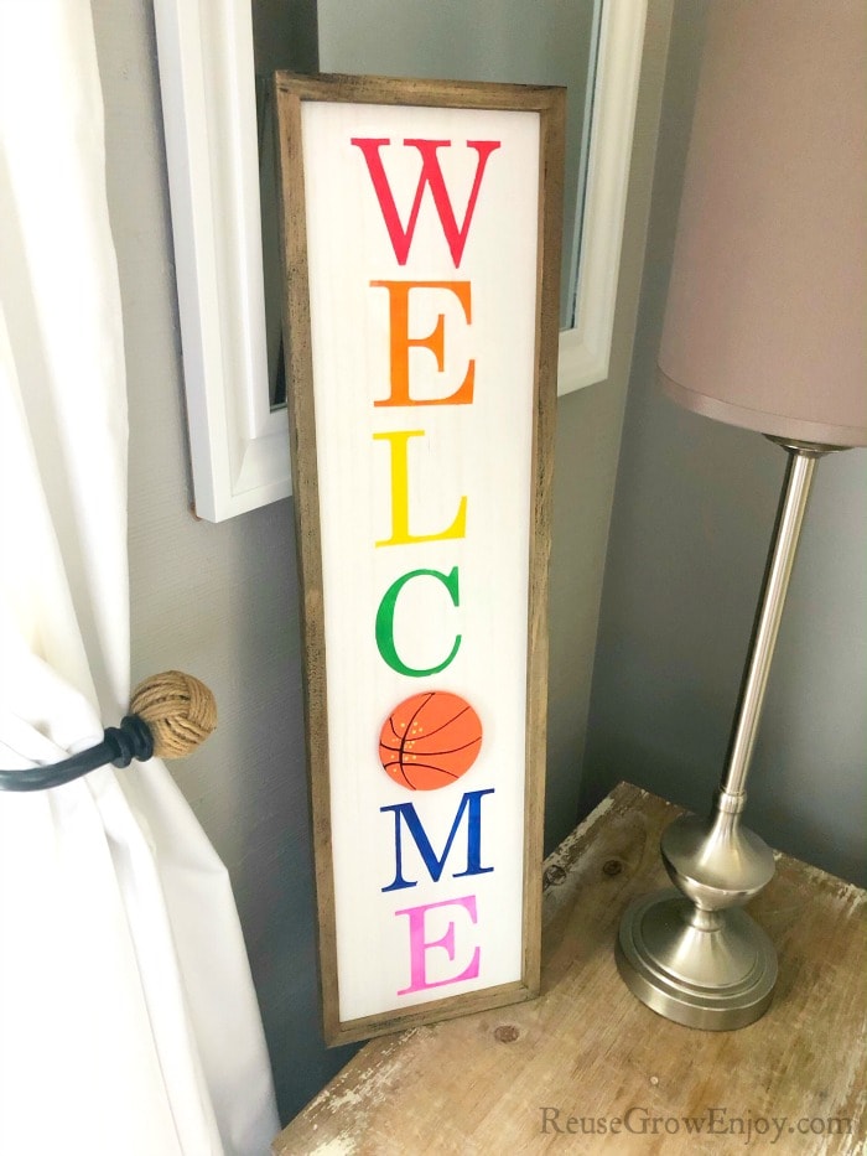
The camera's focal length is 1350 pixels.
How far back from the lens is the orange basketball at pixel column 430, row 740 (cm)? 97.0 centimetres
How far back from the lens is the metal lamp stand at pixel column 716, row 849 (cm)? 104.2 centimetres
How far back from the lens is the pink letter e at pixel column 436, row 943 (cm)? 101.7 centimetres
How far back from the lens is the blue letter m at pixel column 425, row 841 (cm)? 99.0 centimetres
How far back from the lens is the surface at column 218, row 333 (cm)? 83.5 centimetres
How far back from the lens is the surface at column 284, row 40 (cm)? 83.7 centimetres
